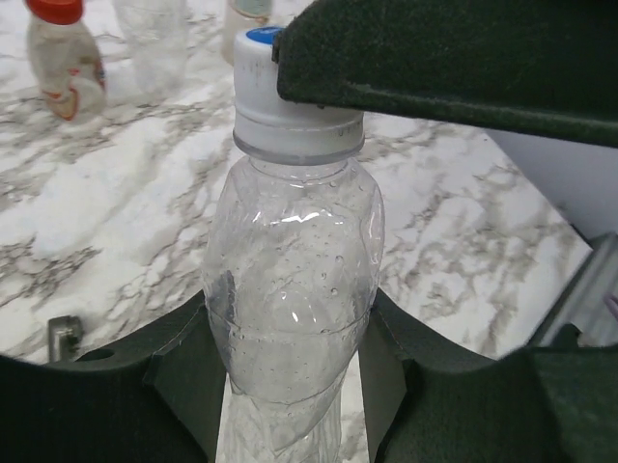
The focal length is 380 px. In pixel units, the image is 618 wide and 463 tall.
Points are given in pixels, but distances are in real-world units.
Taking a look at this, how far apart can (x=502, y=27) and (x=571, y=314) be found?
0.58 meters

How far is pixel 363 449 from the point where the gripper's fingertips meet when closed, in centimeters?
29.5

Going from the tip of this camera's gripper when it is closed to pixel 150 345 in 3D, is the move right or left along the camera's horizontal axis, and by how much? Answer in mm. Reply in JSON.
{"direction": "left", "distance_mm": 28}

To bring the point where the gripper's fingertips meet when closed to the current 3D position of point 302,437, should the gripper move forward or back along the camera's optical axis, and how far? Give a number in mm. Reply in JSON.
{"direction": "back", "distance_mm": 27}

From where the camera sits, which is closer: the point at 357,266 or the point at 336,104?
the point at 336,104

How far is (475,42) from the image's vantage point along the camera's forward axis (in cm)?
6.2

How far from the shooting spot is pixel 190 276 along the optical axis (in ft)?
1.24

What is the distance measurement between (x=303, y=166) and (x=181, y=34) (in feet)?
1.26

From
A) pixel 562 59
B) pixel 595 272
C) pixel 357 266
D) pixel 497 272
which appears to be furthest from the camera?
pixel 595 272

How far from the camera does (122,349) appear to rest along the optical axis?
3.07 inches

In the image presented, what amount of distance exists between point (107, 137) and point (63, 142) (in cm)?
4.2

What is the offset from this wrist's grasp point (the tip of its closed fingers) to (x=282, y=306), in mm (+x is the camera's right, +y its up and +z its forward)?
(-1, 2, -56)

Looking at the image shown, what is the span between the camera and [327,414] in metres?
0.12

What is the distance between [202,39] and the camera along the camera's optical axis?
498mm

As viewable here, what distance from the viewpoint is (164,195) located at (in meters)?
0.40

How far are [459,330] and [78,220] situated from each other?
1.420ft

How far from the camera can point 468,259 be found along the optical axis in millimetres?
498

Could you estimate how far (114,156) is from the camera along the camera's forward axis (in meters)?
0.40

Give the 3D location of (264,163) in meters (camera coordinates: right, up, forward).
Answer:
(-0.011, 0.016, 0.085)

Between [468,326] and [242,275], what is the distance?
1.421 ft

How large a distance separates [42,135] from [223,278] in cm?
40.3

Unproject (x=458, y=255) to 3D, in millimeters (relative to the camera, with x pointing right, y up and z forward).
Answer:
(191, -25, 495)

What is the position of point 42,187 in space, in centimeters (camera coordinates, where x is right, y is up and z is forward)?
(-26.3, 4.8, 36.6)

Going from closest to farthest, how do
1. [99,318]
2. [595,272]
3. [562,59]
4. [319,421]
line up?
[562,59] < [319,421] < [99,318] < [595,272]

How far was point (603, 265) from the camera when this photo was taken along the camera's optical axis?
0.57 metres
